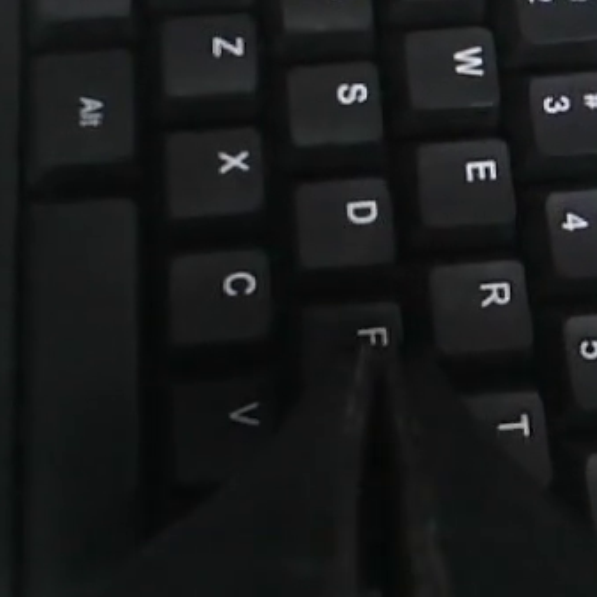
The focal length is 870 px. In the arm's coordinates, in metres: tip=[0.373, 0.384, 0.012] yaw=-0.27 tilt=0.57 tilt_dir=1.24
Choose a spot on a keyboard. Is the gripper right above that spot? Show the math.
Keyboard: pixel (351, 105)
Spot straight below the gripper: (375, 452)
Offset right in the picture ~ -0.004 m
Offset up in the picture ~ 0.052 m
Picture right, in the arm's axes = (cos(yaw), sin(yaw)) = (cos(-0.27), sin(-0.27)) = (0.964, -0.267)
Picture up, in the arm's axes = (-sin(yaw), cos(yaw)) = (0.267, 0.964)
Move = offset right * picture right + offset up * picture up = -0.004 * (0.964, -0.267) + 0.052 * (0.267, 0.964) = (0.010, 0.051) m
Goal = tip + move = (0.373, 0.384) + (0.010, 0.051) = (0.383, 0.435) m
Distance to move = sqrt(0.010**2 + 0.051**2) = 0.052 m
Lined up (within 0.02 m)? 0.052 >= 0.02, so no
